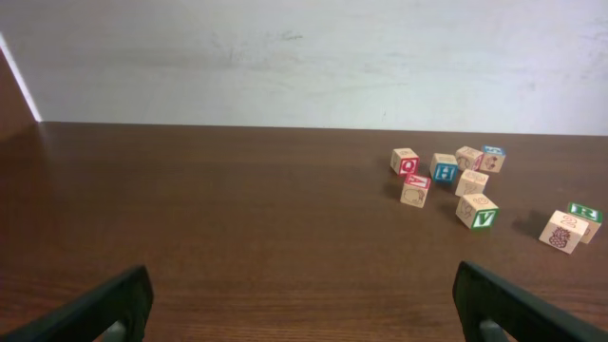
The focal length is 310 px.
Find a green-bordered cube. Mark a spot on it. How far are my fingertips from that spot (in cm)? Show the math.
Where the fingertips would meet: at (301, 280), depth ≈ 9.5 cm
Green-bordered cube: at (478, 210), depth ≈ 35.4 cm
Forward = object depth - fingertip depth = 35.4 - 9.5 = 25.9 cm
Right of the fingertips ≈ 20.1 cm
Down from the fingertips ≈ 1.1 cm
Straight-line distance = √(forward² + right² + down²) = √(25.9² + 20.1² + 1.1²) = 32.8 cm
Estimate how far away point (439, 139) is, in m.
0.59
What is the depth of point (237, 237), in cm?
34.7
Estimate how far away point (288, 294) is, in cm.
28.5
